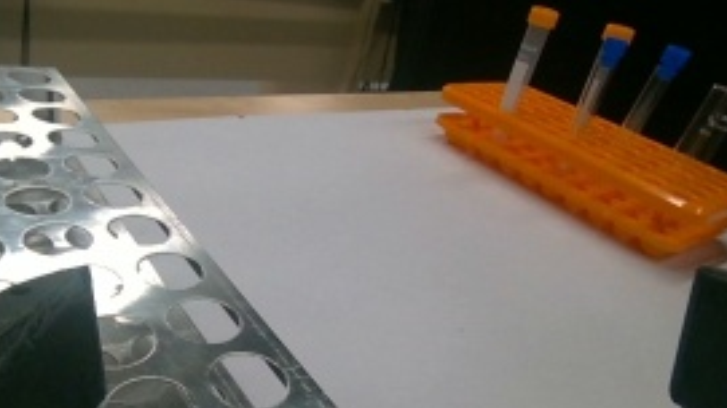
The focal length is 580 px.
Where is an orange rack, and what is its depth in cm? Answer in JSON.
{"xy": [650, 194], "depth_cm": 40.1}
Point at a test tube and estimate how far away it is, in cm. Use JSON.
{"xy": [543, 14], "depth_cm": 44.2}
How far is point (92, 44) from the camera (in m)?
1.496
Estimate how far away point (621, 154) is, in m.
0.456
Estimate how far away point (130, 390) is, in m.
0.127
